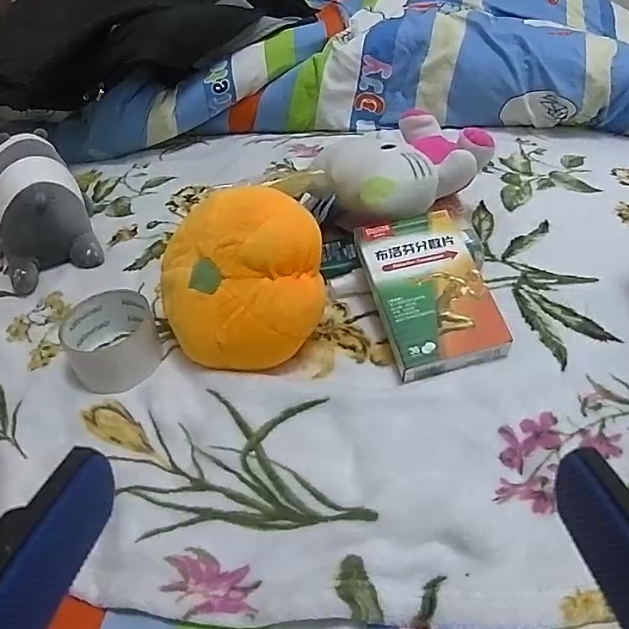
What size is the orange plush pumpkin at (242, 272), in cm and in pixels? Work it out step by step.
Physical span ~ 14.1 cm
Edges: (238, 187), (247, 370)
Span in pixels = sqrt((247 - 238)**2 + (370 - 187)**2) = 183 px
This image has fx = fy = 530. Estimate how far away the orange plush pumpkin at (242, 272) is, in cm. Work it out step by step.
Distance = focal length * physical span / span in pixels = 530 * 14.1 / 183 = 40.8 cm
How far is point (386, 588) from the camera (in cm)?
25.2
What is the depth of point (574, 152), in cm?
69.7
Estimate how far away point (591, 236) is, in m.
0.516
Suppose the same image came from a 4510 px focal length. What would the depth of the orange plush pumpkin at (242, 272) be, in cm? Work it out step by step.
Distance = focal length * physical span / span in pixels = 4510 * 14.1 / 183 = 347.5 cm
